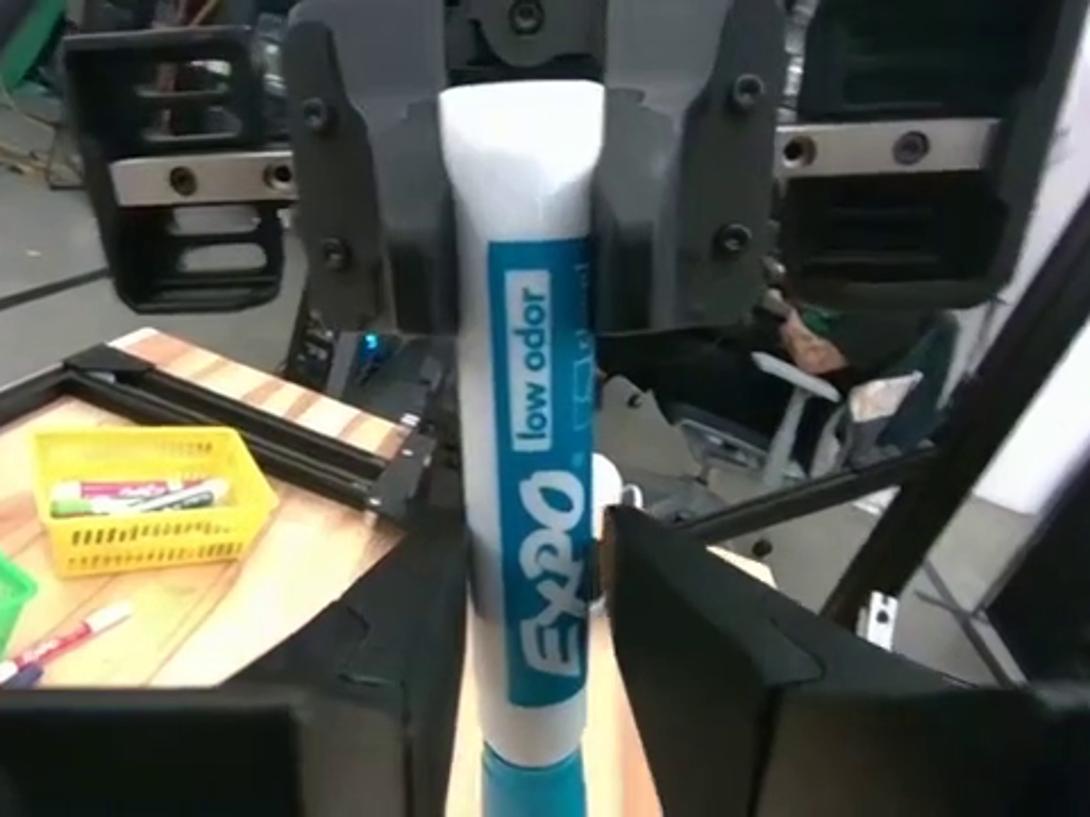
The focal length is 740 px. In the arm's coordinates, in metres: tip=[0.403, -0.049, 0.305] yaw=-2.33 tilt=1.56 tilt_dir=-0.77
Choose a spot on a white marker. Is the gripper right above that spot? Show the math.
White marker: pixel (525, 455)
Spot straight below the gripper: (542, 543)
Error right in the picture ~ -0.009 m
Error up in the picture ~ -0.010 m, ignoring height (the point only appears above the landing spot because of the viewpoint)
Picture right, in the arm's axes = (cos(yaw), sin(yaw)) = (cos(-2.33), sin(-2.33)) = (-0.688, -0.725)
Picture up, in the arm's axes = (-sin(yaw), cos(yaw)) = (0.725, -0.688)
Move = error right * picture right + error up * picture up = -0.009 * (-0.688, -0.725) + (-0.010) * (0.725, -0.688) = (-0.001, 0.013) m
Target = tip + move = (0.403, -0.049) + (-0.001, 0.013) = (0.402, -0.036) m
Distance to move = sqrt((-0.001)**2 + 0.013**2) = 0.013 m
Lined up (within 0.02 m)? 0.013 < 0.02, so yes
